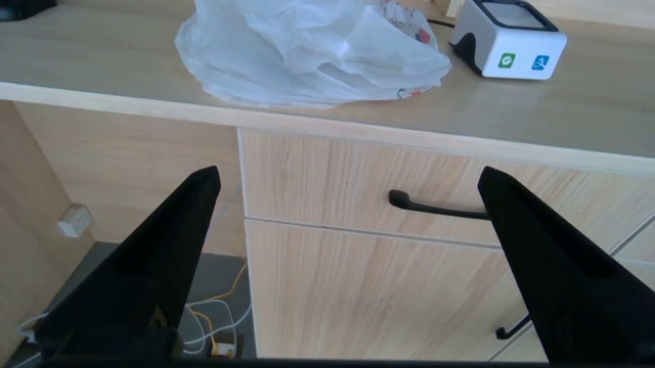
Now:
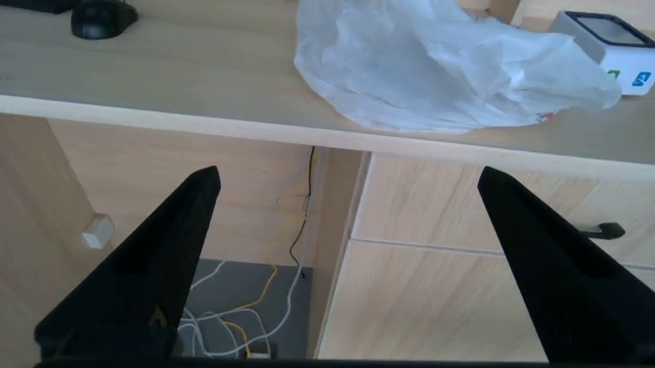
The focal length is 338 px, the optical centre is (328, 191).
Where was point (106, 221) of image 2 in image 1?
[83, 211]
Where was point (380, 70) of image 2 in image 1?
[224, 43]
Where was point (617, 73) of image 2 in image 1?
[512, 56]
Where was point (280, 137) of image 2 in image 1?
[144, 111]
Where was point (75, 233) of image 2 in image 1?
[50, 222]
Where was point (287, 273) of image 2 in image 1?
hidden
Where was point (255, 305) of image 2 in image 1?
[226, 296]
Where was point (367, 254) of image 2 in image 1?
[265, 233]
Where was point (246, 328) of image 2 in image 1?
[212, 318]
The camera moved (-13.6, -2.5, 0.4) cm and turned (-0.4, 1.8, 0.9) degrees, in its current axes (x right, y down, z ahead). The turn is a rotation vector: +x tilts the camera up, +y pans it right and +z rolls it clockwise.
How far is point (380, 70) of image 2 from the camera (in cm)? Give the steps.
Same point in image 1: (224, 43)
Lens distortion: small
Corrected for the turn = (224, 43) rotated by (0.4, -1.8, -0.9) degrees = (210, 40)
Disparity in x = 210 - 380 = -170 px
Pixels from centre = 210 - 328 = -118 px
Depth = (focal length * move right - pixels from centre * move ahead) / disparity = (338 * (-13.6) - (-118) * 0.4) / (-170) = (-4596.8 - (-47.2)) / (-170) = -4549.6 / (-170) = 26.8 cm
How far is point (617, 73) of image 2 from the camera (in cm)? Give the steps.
Same point in image 1: (512, 56)
Lens distortion: small
Corrected for the turn = (512, 56) rotated by (0.4, -1.8, -0.9) degrees = (497, 53)
Disparity in x = 497 - 617 = -120 px
Pixels from centre = 497 - 328 = 169 px
Depth = (focal length * move right - pixels from centre * move ahead) / disparity = (338 * (-13.6) - 169 * 0.4) / (-120) = (-4596.8 - 67.6) / (-120) = -4664.4 / (-120) = 38.9 cm
